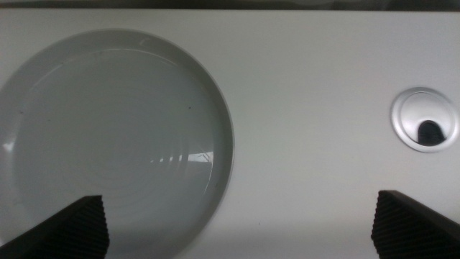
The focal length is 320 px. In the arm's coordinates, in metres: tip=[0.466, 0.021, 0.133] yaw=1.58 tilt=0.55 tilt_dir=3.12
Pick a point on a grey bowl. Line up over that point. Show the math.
Grey bowl: at (108, 137)
Where the gripper would land: (235, 204)
Error right in the picture ~ -0.101 m
Error up in the picture ~ 0.052 m
Picture right, in the arm's axes = (cos(yaw), sin(yaw)) = (cos(1.58), sin(1.58)) = (-0.009, 1.000)
Picture up, in the arm's axes = (-sin(yaw), cos(yaw)) = (-1.000, -0.009)
Move = error right * picture right + error up * picture up = -0.101 * (-0.009, 1.000) + 0.052 * (-1.000, -0.009) = (-0.051, -0.101) m
Target = tip + move = (0.466, 0.021) + (-0.051, -0.101) = (0.415, -0.080) m
Length of the move = sqrt((-0.051)**2 + (-0.101)**2) = 0.113 m
Lined up to begin with (within 0.02 m)? 0.113 >= 0.02, so no
